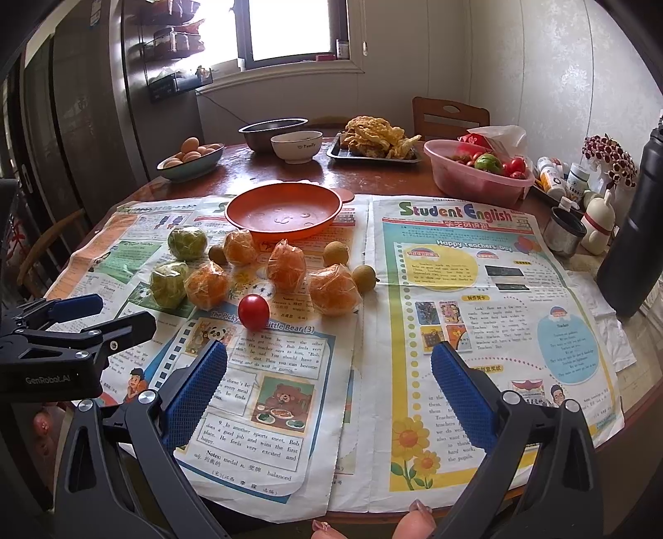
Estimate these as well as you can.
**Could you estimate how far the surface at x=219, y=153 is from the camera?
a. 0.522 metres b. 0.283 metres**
a

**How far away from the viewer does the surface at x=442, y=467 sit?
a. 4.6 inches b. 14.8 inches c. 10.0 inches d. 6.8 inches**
a

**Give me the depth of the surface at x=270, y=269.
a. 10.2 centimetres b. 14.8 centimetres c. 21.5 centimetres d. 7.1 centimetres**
c

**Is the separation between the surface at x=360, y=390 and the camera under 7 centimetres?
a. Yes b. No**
b

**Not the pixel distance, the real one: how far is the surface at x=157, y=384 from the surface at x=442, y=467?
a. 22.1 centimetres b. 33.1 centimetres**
a

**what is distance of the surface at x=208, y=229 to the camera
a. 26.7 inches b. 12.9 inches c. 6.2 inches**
b

